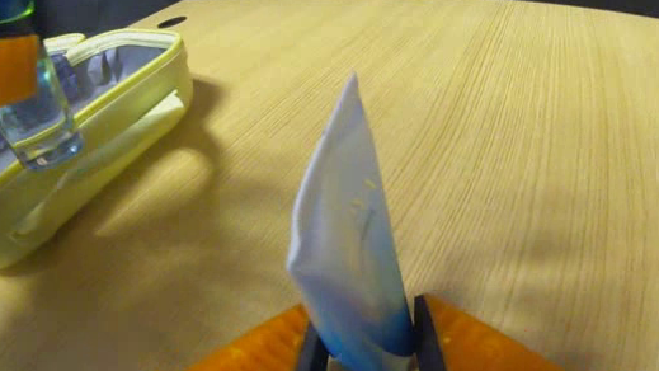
(1) What's the depth to pixel (x=522, y=261)?
Solution: 195 mm
(2) I need to know which is nearer the camera, the wooden table @ (x=566, y=169) or pixel (x=550, y=353).
Solution: Pixel (x=550, y=353)
(3) Tell me if pixel (x=206, y=132) is beyond 780 mm from the camera.
Solution: Nope
